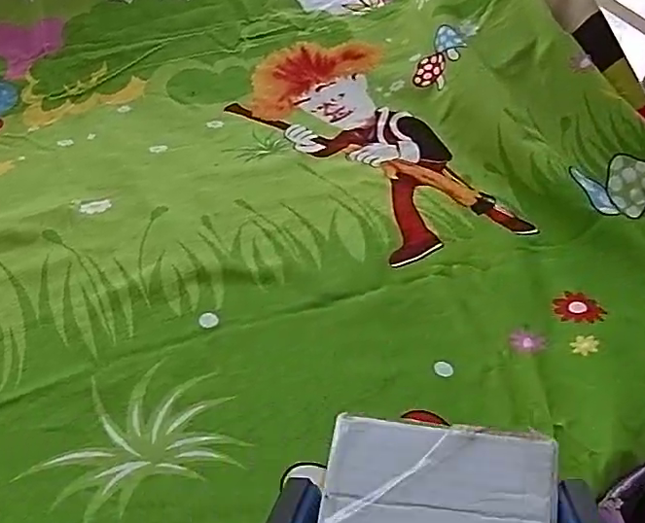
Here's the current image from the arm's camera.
Question: Order the surface at (484, 486) and the surface at (110, 430) by distance to the camera: which is closest?
(A) the surface at (110, 430)
(B) the surface at (484, 486)
Answer: (B) the surface at (484, 486)

Question: From where this photo was taken, how far away is the surface at (617, 191)?
(A) 189.3 cm
(B) 406.8 cm
(C) 88.1 cm
(D) 41.0 cm
Answer: (D) 41.0 cm

Question: Of the surface at (197, 249) and the surface at (131, 419), is the latter farther from the camera?
(A) Yes
(B) No
Answer: (B) No

Question: I want to know how far the surface at (69, 293) is from the camera.
(A) 30.9 cm
(B) 6.8 cm
(C) 14.5 cm
Answer: (A) 30.9 cm

Question: depth of the surface at (571, 4)
(A) 43.2 cm
(B) 25.9 cm
Answer: (A) 43.2 cm

Question: Estimate, in the real 3D scene, the distance from the surface at (571, 4) to the surface at (197, 249).
(A) 64.3 cm
(B) 215.7 cm
(C) 35.1 cm
(D) 117.8 cm
Answer: (C) 35.1 cm

